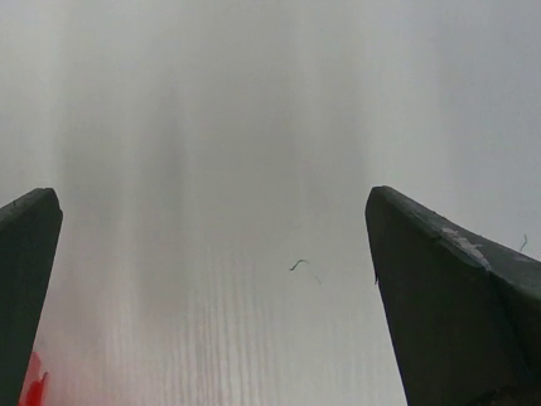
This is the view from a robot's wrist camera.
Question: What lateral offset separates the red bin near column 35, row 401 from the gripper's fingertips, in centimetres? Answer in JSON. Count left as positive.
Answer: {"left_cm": 7.5}

